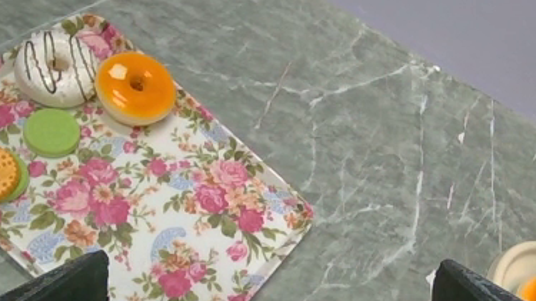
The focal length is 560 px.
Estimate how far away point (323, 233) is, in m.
0.537
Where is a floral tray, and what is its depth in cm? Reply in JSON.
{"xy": [196, 221], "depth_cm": 48.9}
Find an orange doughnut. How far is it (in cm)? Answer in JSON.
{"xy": [136, 89], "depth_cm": 49.9}
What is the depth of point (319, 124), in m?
0.592
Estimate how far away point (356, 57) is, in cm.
65.5
